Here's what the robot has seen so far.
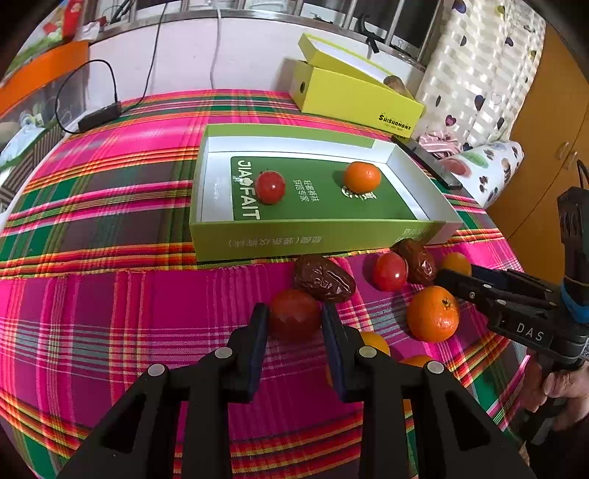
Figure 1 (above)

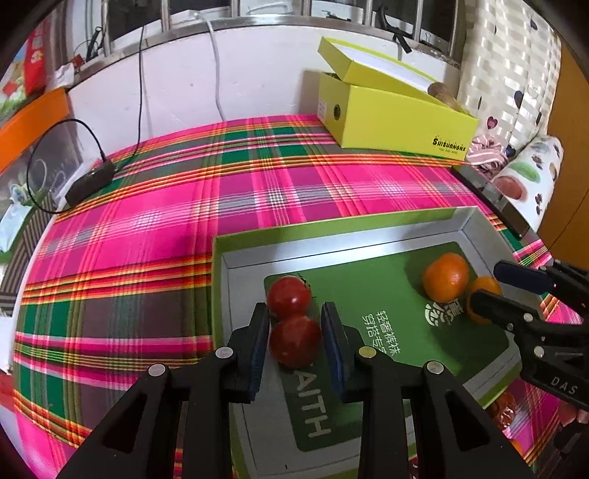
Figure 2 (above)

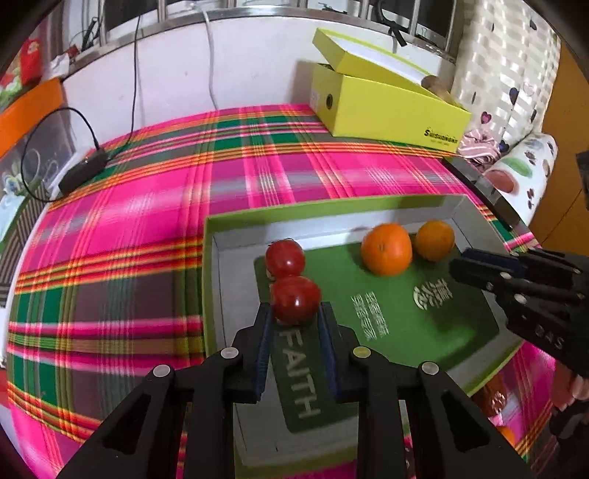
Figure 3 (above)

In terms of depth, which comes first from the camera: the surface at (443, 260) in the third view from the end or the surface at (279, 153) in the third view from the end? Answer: The surface at (443, 260) in the third view from the end.
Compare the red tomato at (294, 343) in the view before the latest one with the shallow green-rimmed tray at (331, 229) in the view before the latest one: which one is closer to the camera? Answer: The red tomato.
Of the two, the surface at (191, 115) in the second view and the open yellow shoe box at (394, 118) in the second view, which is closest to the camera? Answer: The open yellow shoe box at (394, 118) in the second view.
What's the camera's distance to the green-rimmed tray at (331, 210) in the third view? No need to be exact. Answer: 6 inches.
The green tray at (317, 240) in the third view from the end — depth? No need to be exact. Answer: 6 inches.
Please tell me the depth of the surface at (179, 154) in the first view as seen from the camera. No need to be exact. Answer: 8 inches.
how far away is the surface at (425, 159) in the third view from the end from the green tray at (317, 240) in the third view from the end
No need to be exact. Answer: 13 inches.
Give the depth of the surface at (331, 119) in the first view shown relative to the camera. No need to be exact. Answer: 15 inches.
